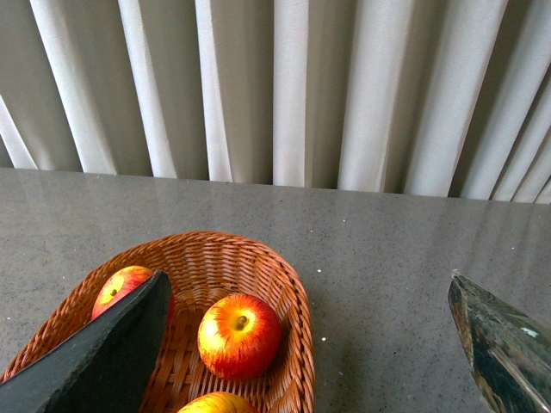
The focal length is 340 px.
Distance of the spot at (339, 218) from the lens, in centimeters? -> Approximately 58.6 centimeters.
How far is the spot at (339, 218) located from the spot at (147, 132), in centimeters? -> About 38.8 centimeters, straight-line.
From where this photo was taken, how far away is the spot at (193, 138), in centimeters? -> It's 67.7 centimeters away.
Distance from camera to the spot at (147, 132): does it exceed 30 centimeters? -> Yes
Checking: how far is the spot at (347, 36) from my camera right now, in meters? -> I'd estimate 0.547 meters.
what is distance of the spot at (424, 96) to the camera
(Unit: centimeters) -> That's 58.7 centimeters.
